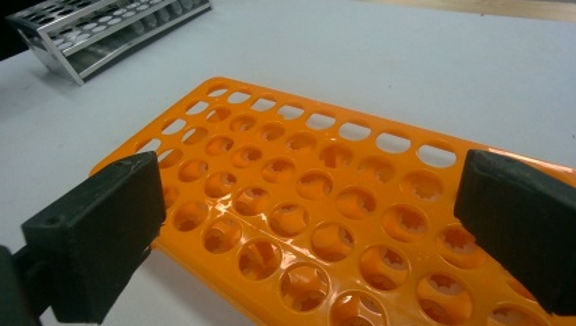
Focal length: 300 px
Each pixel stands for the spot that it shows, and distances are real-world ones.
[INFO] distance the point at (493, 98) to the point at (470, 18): 15.3cm
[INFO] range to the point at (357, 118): 17.5cm
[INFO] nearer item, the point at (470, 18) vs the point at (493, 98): the point at (493, 98)
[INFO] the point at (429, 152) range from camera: 17.3cm
